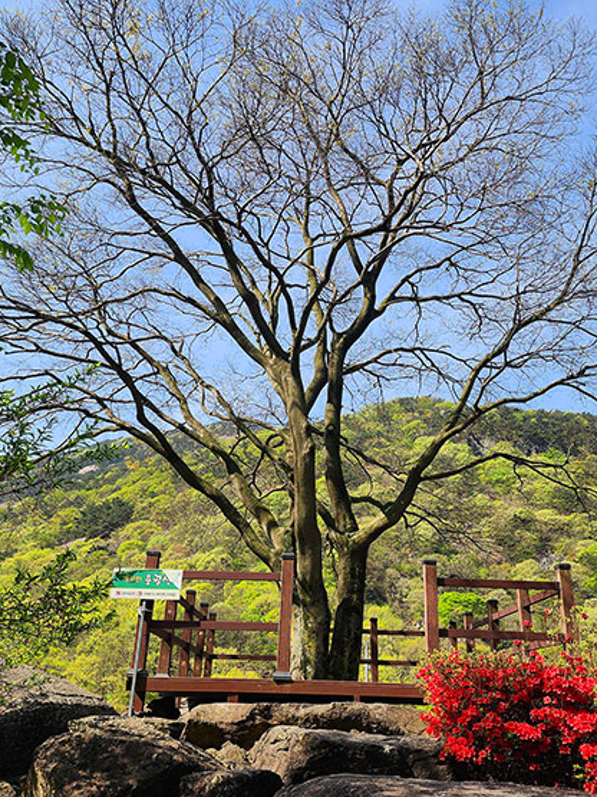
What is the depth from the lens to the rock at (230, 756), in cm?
639.5
